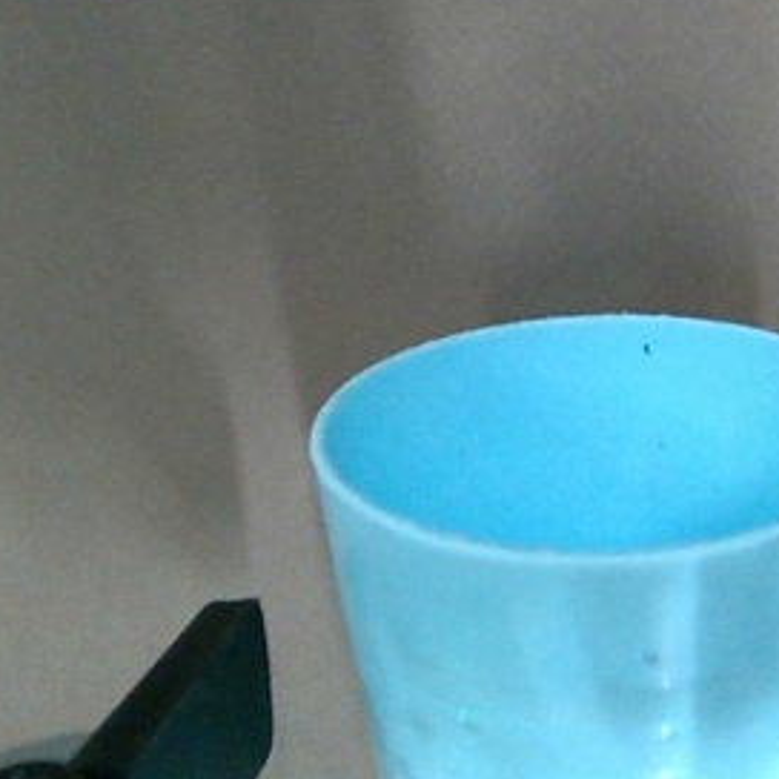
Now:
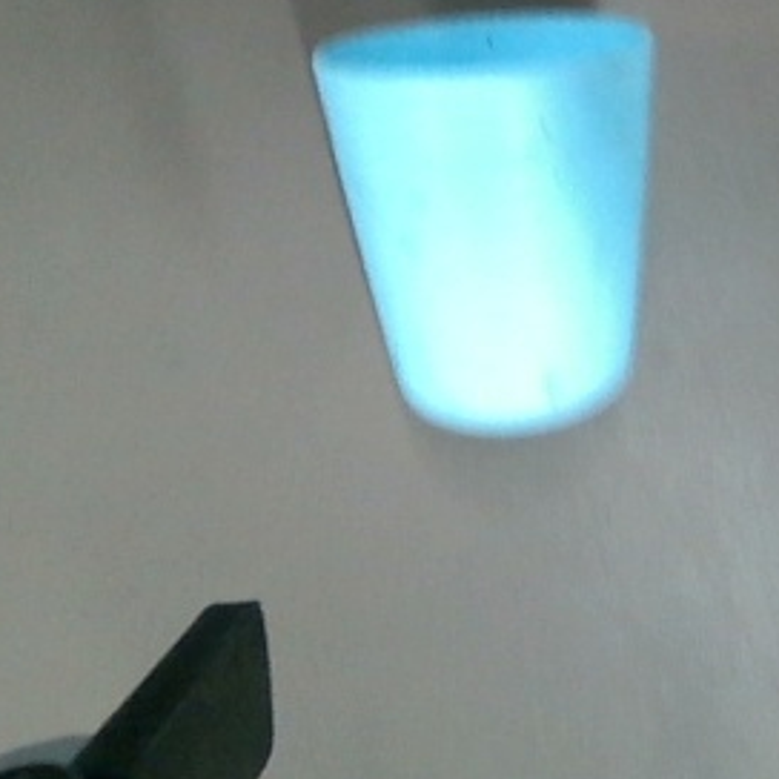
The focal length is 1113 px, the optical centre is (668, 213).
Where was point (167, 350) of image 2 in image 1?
out of view
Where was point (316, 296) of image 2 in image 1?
[324, 762]
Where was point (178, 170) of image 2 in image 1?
[119, 560]
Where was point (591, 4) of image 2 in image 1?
out of view
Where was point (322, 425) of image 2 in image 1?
out of view
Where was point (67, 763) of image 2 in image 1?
on the gripper
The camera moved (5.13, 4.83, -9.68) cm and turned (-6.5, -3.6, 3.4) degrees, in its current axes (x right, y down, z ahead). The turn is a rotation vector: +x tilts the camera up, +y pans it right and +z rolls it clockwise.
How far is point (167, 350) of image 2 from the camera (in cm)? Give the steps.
Match in image 1: out of view, so can't triangulate
Depth by eye: about 27.8 cm
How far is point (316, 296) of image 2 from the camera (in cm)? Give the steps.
Match in image 1: (324, 762)
Lens distortion: small
Corrected for the turn = (324, 762) rotated by (6.5, 3.6, -3.4) degrees = (441, 621)
Shift in y = 621 - 296 = 325 px
Pixels from centre = 621 - 213 = 408 px
Depth = (focal length * move down - pixels from centre * move ahead) / shift = (1113 * 4.83 - 408 * (-9.68)) / 325 = (5375.79 - (-3949.44)) / 325 = 9325.23 / 325 = 28.7 cm
